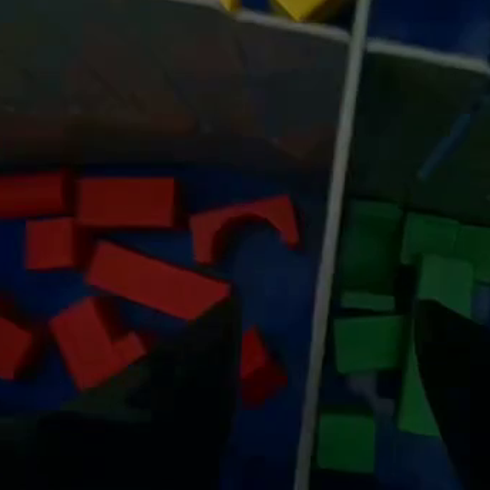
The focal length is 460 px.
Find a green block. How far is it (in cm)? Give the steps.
Position in the image: (368, 335)
Edge pixels: (335, 345), (401, 342)
Apparent span = √((401 - 335)² + (345 - 342)²) = 66 px
True span ≈ 3.5 cm
Distance from the camera = focal length · true span / apparent span = 460 · 3.5 / 66 = 24.4 cm
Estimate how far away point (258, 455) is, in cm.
27.8
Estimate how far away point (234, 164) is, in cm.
27.0
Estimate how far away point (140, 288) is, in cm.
28.1
